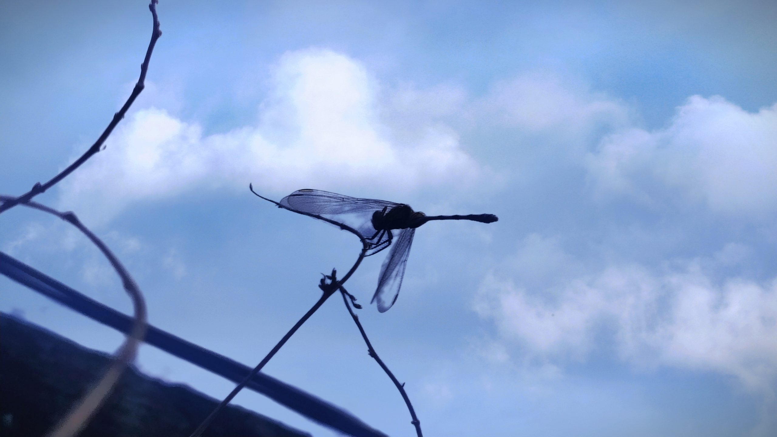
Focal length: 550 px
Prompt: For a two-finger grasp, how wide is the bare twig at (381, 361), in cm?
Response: around 0.2 centimeters

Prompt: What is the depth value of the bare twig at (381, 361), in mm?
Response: around 196 millimeters

